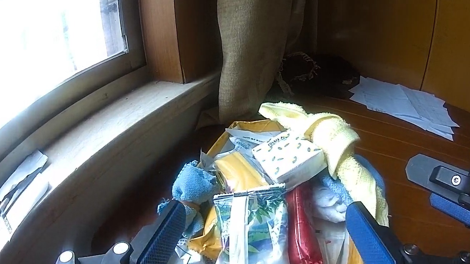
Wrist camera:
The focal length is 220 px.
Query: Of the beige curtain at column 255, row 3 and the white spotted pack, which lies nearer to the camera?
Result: The white spotted pack
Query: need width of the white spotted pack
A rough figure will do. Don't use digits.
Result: Six centimetres
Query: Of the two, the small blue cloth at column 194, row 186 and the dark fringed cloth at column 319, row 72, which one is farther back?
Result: The dark fringed cloth
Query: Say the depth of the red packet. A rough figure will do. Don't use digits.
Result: Sixteen centimetres
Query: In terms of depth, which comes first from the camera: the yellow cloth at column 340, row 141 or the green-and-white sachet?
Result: The green-and-white sachet
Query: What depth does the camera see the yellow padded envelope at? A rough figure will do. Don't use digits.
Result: Twenty-three centimetres
